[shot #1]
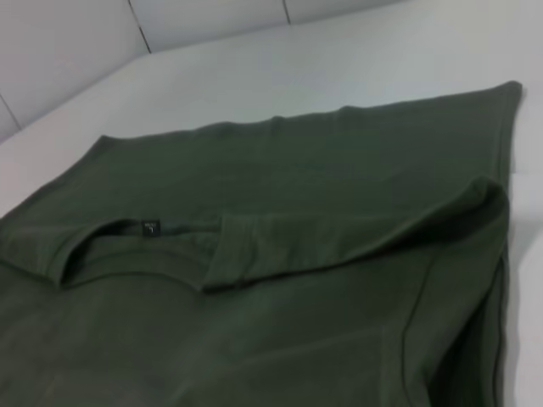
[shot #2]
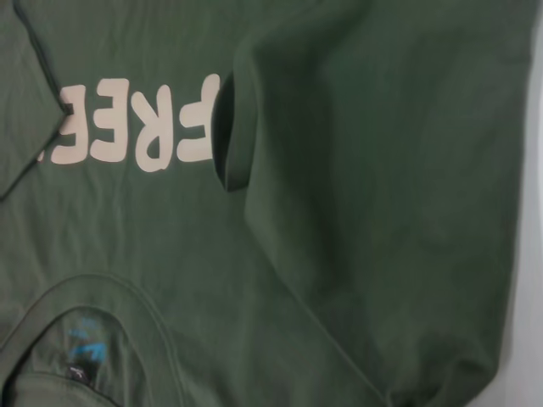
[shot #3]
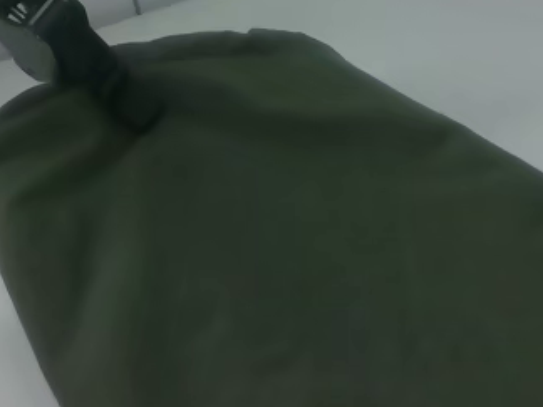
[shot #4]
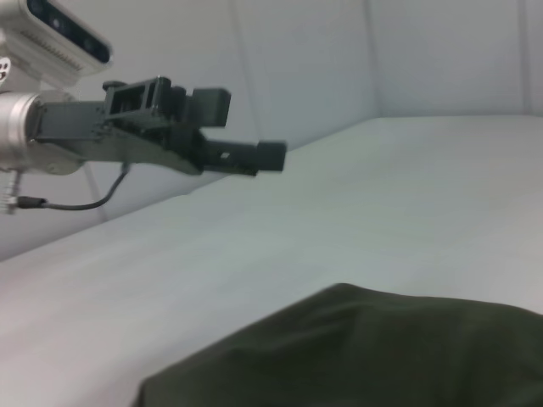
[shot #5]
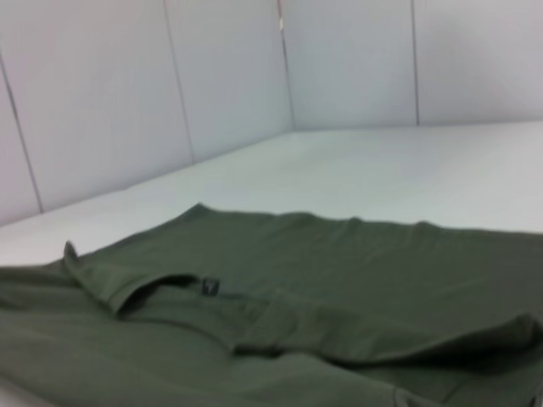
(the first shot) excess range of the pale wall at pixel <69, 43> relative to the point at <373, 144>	56.4cm
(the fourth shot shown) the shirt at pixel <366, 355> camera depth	40.7cm
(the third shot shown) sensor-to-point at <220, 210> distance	47.9cm
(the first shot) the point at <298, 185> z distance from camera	45.2cm
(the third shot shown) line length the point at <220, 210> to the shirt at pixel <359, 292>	9.5cm
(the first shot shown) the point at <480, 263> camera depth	30.0cm
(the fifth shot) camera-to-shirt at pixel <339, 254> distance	54.4cm
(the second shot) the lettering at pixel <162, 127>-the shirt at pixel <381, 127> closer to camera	the shirt
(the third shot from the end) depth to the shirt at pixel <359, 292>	41.3cm
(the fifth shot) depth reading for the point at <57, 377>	38.0cm
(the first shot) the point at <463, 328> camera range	26.5cm
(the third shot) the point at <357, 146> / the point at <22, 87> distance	32.8cm
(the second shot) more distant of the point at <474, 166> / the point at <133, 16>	the point at <133, 16>
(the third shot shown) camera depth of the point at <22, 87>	73.8cm
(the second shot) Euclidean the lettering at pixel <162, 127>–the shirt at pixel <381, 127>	14.4cm
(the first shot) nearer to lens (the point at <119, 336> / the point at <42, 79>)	the point at <119, 336>
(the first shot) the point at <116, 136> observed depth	74.2cm
